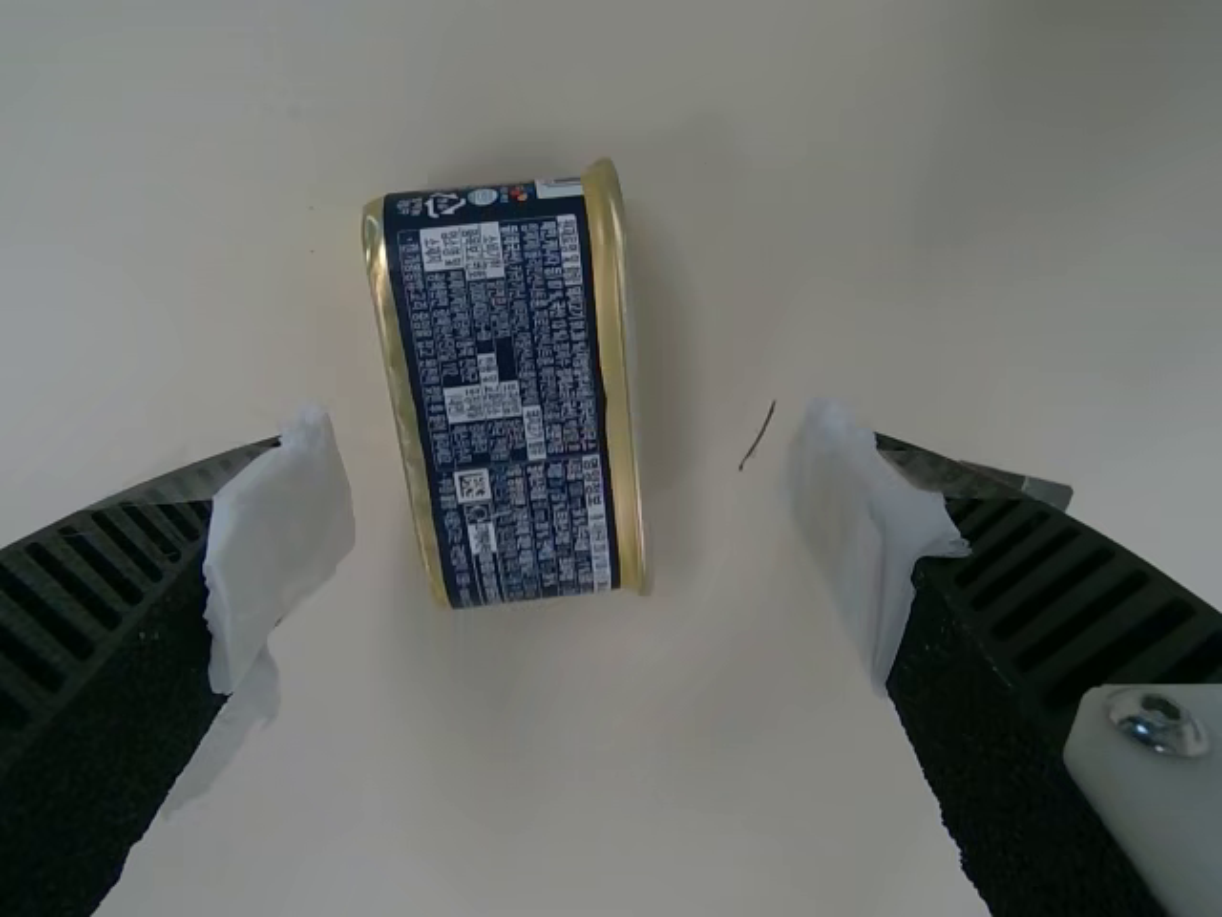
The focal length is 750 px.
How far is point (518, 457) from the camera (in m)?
0.154
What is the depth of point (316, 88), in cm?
16.9
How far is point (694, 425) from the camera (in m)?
0.215
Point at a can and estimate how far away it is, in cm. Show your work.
Position in the image: (499, 281)
Opposite edges: (490, 186), (526, 599)
Span in the image = √((526 − 490)² + (599 − 186)²) = 415 px
Actual span ≈ 8.6 cm
Distance = focal length × actual span / span in the image = 750 × 8.6 / 415 = 15.5 cm
